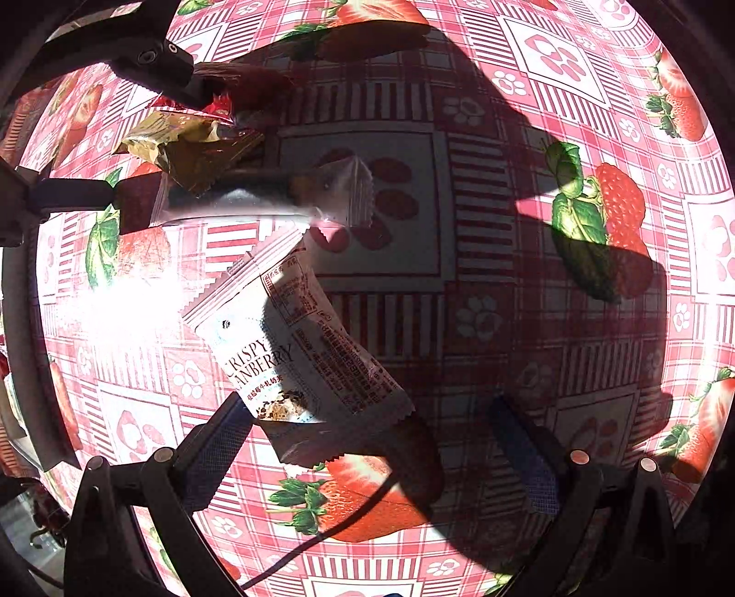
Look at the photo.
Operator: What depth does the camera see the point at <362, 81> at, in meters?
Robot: 0.089 m
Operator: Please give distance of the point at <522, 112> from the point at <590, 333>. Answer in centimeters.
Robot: 10.2 cm
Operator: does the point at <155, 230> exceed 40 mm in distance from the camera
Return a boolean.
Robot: True
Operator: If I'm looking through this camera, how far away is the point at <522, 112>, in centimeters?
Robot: 9.1 cm
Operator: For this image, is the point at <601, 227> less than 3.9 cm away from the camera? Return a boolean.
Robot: False
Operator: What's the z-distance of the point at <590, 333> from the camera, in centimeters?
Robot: 9.5 cm
